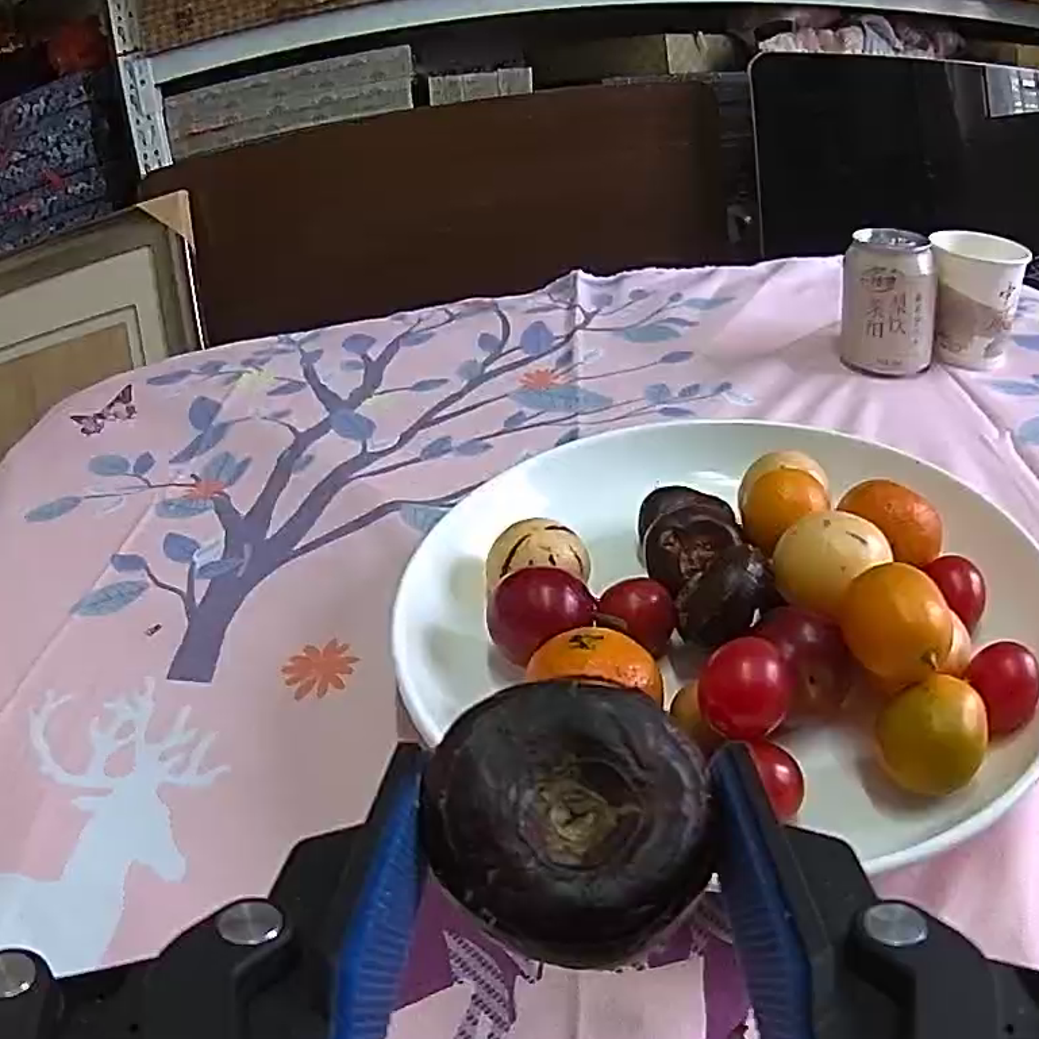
Thinking about the paper cup located at (974, 268), would the dark fruit located at (562, 828) need to go farther away from the camera or closer to the camera to end up in the same spot?
Answer: Farther.
For moving the dark fruit located at (562, 828) to the heaped plate located at (592, 481), state the direction in the image: up or down.
Answer: Up.
would the dark fruit located at (562, 828) travel farther from the camera or closer to it on its way to the orange fruit located at (892, 505)?
Answer: Farther.
